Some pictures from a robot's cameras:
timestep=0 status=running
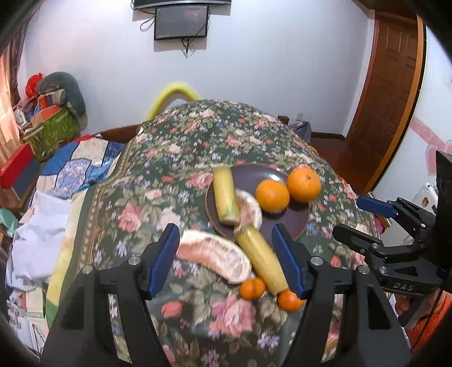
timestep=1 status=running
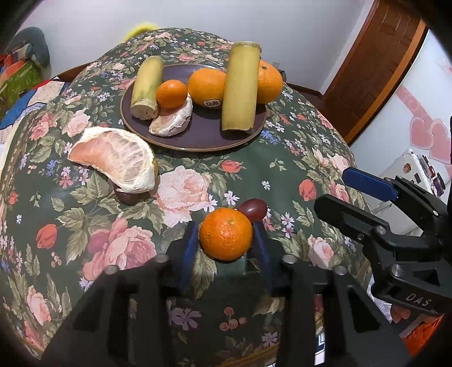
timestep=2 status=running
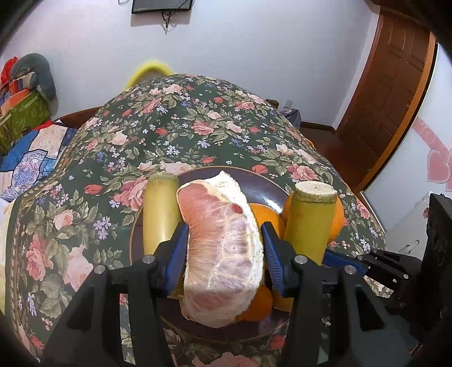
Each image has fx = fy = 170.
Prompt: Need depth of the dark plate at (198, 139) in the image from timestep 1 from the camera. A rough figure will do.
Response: 0.18 meters.

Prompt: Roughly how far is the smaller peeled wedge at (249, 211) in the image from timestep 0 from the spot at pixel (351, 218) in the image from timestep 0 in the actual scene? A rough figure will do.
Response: 0.25 meters.

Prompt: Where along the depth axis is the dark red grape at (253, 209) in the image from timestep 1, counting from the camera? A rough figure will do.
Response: 0.14 meters.

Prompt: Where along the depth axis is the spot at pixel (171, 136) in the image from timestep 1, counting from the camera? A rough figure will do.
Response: 0.17 meters.

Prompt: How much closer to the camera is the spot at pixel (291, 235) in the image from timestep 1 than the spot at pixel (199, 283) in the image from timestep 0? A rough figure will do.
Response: 0.07 meters.

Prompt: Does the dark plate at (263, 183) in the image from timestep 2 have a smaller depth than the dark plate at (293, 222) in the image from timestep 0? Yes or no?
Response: Yes.

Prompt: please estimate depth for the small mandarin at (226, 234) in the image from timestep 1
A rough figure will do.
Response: 0.10 meters.

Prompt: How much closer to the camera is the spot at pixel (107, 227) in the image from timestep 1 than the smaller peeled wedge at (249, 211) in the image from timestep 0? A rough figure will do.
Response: 0.18 meters.

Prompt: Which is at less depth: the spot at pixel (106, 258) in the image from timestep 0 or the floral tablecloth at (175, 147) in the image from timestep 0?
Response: The spot at pixel (106, 258) in the image from timestep 0.

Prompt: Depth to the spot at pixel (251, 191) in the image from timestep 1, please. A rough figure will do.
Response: 0.16 meters.

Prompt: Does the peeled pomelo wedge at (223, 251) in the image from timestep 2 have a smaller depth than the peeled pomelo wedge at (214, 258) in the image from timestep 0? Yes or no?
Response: Yes.

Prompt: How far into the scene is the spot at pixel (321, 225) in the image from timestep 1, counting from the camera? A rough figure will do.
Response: 0.16 meters.

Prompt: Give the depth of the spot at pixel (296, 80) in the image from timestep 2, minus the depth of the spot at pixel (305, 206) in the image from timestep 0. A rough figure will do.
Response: 1.03 meters.

